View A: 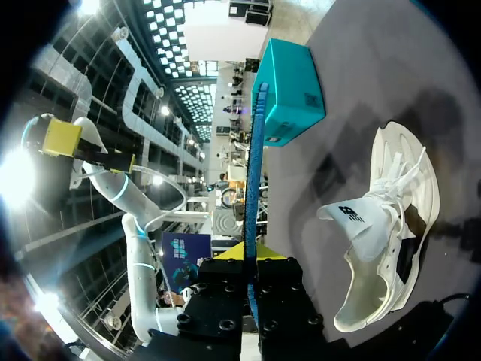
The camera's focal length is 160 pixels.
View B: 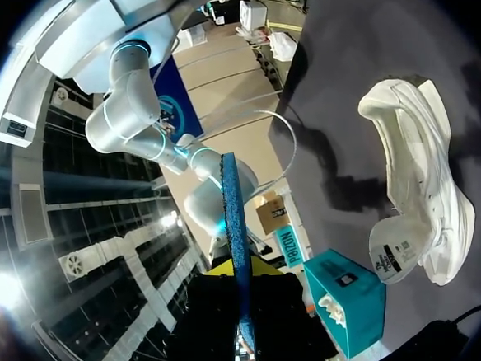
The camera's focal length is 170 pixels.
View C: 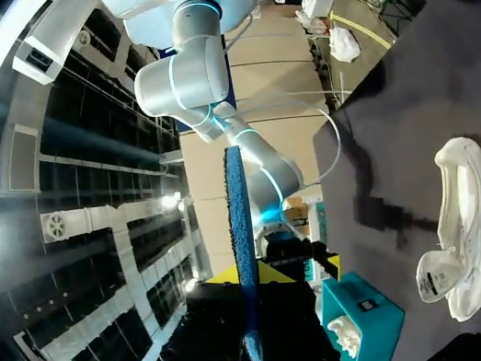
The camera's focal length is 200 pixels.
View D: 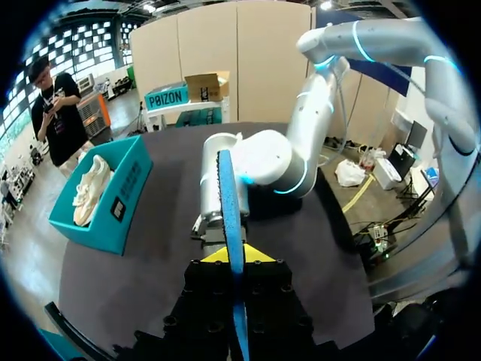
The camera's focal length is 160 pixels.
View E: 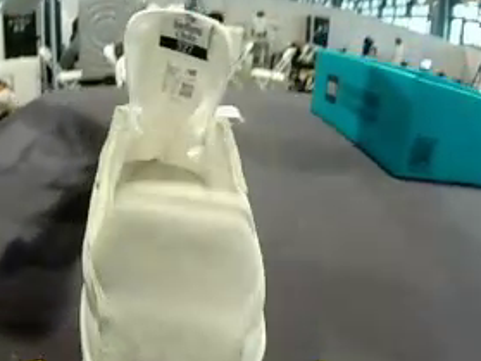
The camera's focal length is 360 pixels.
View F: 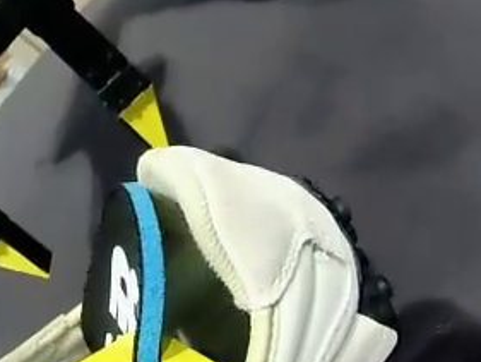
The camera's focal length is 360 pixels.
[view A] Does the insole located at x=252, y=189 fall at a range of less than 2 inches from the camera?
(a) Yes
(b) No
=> b
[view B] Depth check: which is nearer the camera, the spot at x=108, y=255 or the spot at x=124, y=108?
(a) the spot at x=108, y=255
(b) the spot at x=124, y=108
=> b
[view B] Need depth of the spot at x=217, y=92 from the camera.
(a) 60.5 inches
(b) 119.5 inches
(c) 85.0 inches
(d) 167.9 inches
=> c
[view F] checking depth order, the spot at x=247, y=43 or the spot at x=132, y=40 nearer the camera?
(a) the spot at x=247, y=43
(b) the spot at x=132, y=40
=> a
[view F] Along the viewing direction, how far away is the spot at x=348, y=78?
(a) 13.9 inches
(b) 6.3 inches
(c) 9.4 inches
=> c
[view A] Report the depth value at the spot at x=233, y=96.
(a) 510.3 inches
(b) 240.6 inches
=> b
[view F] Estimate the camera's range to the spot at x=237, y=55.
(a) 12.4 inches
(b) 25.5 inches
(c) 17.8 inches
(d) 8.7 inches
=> a
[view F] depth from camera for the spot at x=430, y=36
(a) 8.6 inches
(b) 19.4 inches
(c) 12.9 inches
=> a
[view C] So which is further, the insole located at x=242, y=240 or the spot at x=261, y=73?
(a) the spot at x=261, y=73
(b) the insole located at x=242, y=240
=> a
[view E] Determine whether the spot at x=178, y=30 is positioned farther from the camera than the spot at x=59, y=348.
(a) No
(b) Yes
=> b
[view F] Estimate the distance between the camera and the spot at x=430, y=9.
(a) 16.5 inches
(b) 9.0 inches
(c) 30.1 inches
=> b
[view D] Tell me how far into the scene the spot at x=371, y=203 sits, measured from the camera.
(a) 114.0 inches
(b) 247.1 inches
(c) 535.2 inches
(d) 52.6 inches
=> d
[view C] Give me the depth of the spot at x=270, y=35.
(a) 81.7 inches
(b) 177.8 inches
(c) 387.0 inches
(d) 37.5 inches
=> a
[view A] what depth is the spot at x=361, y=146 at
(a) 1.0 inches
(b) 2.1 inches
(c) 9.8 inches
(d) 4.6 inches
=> c
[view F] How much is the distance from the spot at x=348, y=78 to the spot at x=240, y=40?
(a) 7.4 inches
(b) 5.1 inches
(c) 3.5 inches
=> b
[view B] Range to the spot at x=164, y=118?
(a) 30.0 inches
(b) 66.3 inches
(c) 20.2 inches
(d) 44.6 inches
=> b
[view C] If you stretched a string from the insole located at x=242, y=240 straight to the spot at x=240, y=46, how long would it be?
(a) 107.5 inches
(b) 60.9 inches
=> a
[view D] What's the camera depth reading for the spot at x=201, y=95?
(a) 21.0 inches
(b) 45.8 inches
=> b
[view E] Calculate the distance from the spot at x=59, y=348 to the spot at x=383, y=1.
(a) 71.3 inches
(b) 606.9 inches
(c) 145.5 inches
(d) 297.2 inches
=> d
